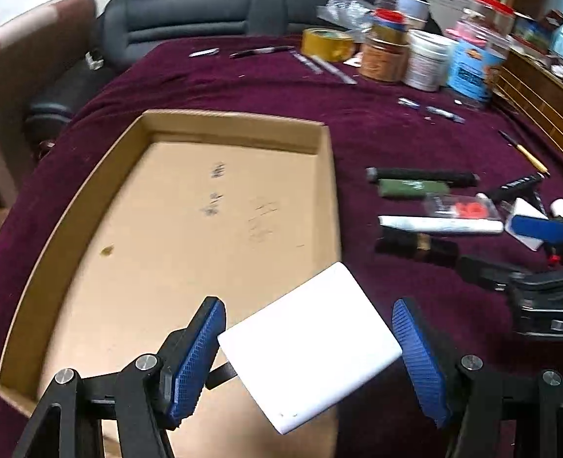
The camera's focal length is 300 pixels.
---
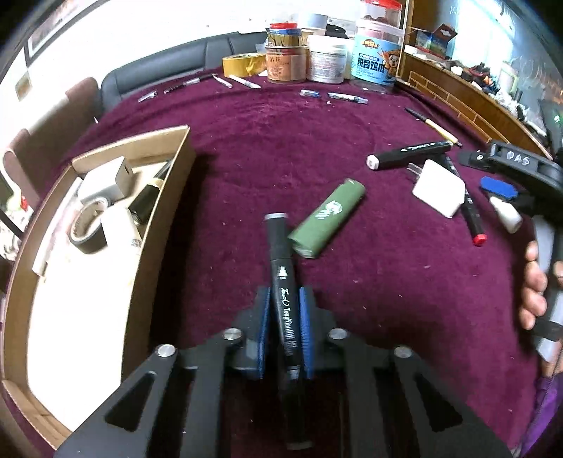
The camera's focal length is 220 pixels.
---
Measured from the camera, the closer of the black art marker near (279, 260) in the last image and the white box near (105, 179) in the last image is the black art marker.
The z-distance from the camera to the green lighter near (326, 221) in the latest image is 14.6 centimetres.
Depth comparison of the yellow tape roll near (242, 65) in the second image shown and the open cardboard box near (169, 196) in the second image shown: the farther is the yellow tape roll.
